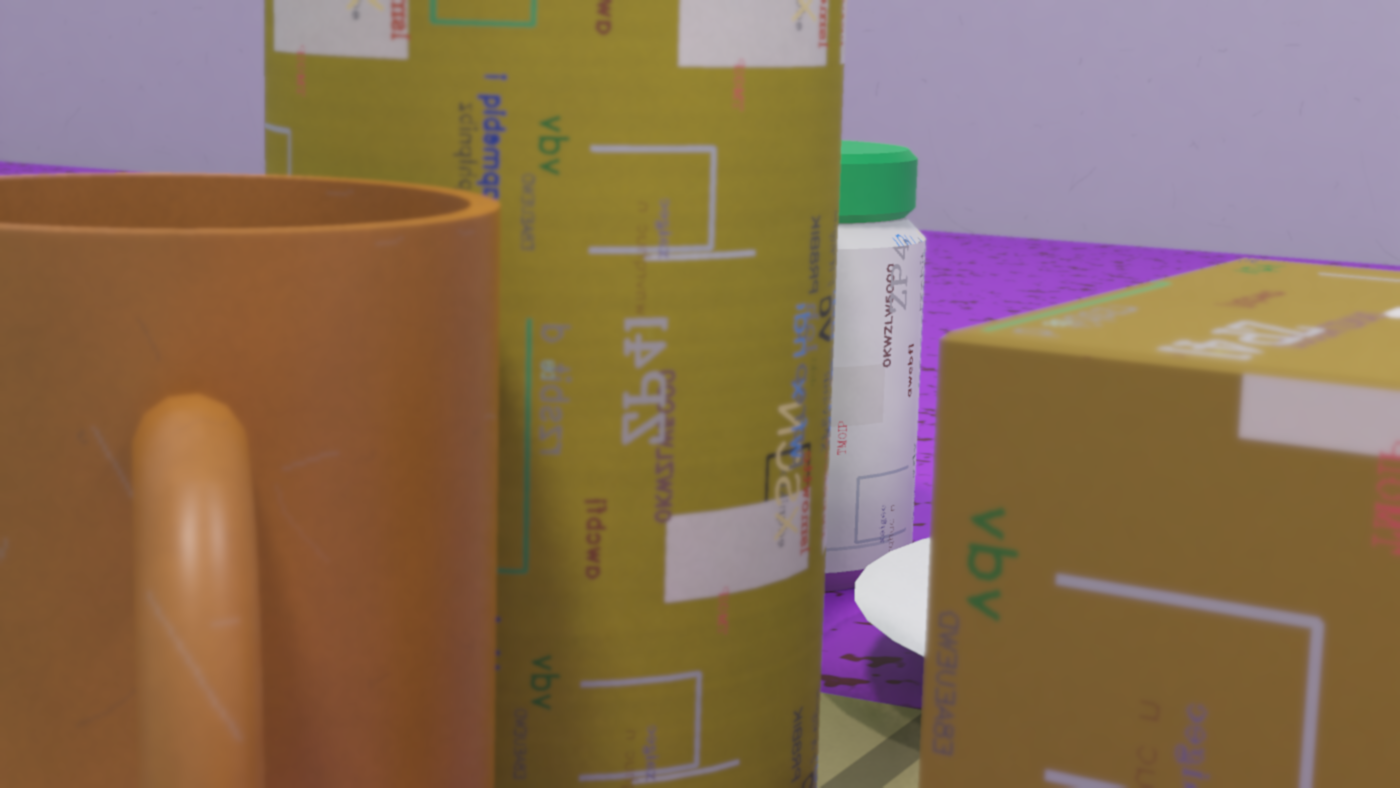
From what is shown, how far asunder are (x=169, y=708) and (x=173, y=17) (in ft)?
4.660

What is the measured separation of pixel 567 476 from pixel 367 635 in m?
0.055

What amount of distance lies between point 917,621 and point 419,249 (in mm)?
226

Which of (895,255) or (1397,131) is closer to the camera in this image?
(895,255)

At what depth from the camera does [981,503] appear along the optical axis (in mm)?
224

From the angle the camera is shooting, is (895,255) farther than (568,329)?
Yes

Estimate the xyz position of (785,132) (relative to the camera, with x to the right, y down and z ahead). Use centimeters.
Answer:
(1.1, -3.2, 27.9)

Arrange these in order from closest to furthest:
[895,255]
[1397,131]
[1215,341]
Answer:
[1215,341] < [895,255] < [1397,131]

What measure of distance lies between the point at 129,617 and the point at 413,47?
8.5 cm

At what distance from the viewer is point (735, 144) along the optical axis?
27.3cm

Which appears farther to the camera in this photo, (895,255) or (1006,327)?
(895,255)

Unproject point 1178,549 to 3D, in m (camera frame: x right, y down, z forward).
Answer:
(0.045, 0.015, 0.214)

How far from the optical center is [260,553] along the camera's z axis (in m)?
0.212

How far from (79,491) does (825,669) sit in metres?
0.256

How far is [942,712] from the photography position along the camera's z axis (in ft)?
0.753

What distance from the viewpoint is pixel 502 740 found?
27.7 cm

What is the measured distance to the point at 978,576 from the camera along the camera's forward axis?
22.5 centimetres

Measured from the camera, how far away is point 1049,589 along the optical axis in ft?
0.726

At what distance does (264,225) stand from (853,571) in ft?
0.837

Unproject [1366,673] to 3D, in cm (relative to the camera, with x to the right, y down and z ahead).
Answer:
(6.0, 2.5, 20.6)

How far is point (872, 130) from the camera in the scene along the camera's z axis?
131.9 cm

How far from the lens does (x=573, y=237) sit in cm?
26.6

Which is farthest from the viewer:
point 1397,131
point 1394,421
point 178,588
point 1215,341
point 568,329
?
point 1397,131
